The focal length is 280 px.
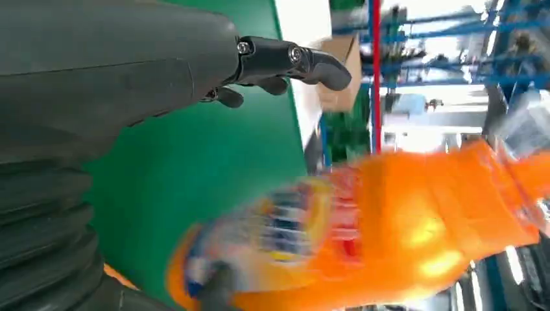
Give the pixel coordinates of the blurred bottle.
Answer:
[388, 227]

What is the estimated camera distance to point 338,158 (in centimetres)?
267.5
